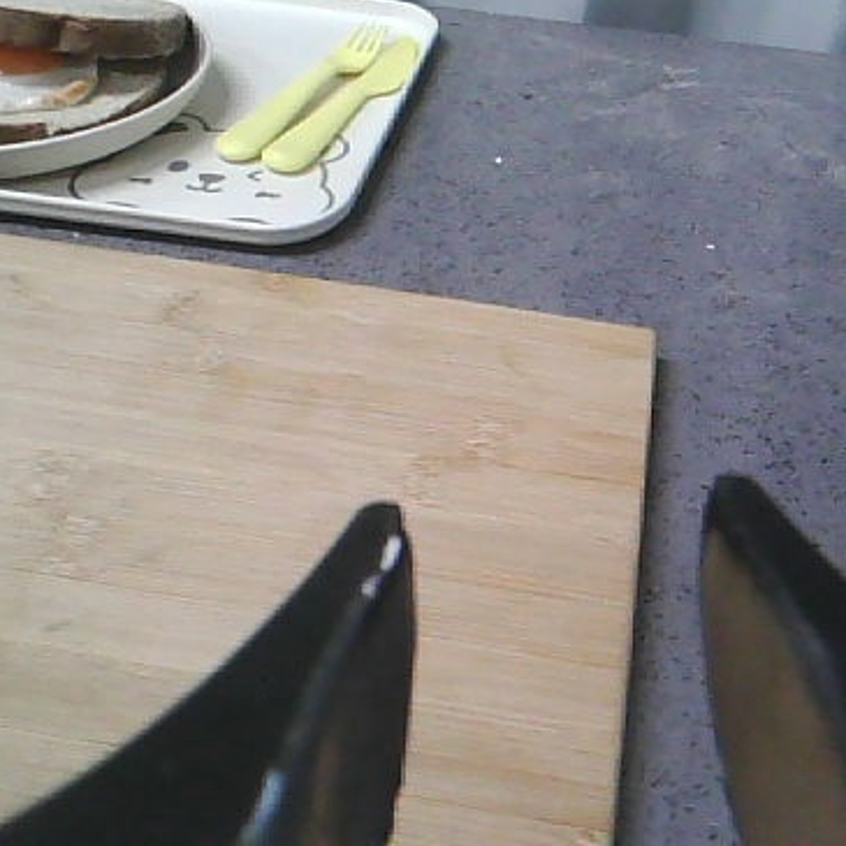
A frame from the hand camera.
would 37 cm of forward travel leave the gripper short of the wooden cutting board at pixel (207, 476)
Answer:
No
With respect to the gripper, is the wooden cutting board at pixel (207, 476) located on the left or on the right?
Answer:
Left
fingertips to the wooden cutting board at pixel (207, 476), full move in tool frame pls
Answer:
Left by 10.7 cm / down by 11.1 cm / forward by 20.4 cm
